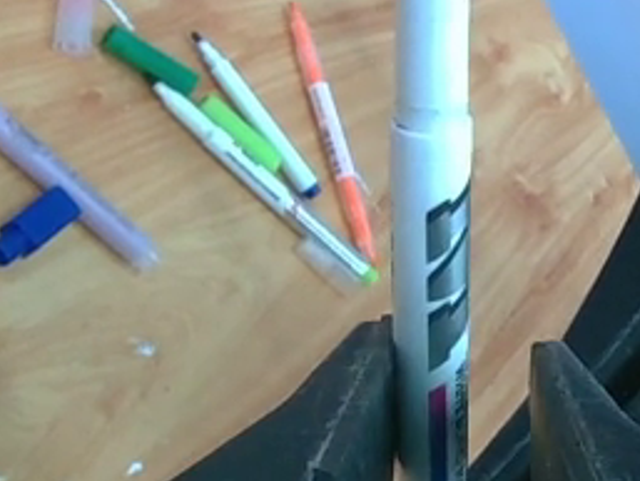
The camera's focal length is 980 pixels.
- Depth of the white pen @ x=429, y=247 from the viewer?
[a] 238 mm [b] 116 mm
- b
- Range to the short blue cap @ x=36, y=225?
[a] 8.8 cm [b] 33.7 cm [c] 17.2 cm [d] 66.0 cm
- b
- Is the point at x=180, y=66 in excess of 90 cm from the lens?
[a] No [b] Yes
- a
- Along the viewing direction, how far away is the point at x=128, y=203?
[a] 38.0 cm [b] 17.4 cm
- a
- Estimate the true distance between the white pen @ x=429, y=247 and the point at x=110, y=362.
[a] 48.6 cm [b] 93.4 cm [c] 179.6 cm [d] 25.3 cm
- d
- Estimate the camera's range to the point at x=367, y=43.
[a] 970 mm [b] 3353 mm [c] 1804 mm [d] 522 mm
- d
